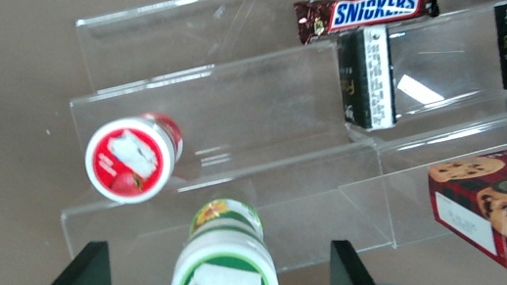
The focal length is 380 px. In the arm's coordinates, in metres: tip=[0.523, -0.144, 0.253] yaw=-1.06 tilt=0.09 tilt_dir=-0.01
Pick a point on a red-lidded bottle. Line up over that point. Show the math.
Red-lidded bottle: at (131, 159)
Spot straight below the gripper: (226, 180)
Gap right in the picture ~ -0.059 m
Gap up in the picture ~ 0.022 m
Picture right, in the arm's axes = (cos(yaw), sin(yaw)) = (cos(-1.06), sin(-1.06)) = (0.489, -0.872)
Picture up, in the arm's axes = (-sin(yaw), cos(yaw)) = (0.872, 0.489)
Move = gap right * picture right + gap up * picture up = -0.059 * (0.489, -0.872) + 0.022 * (0.872, 0.489) = (-0.010, 0.062) m
Target = tip + move = (0.523, -0.144) + (-0.010, 0.062) = (0.513, -0.082) m
Length of the move = sqrt((-0.010)**2 + 0.062**2) = 0.063 m
Already lined up (within 0.02 m)? 0.063 >= 0.02, so no
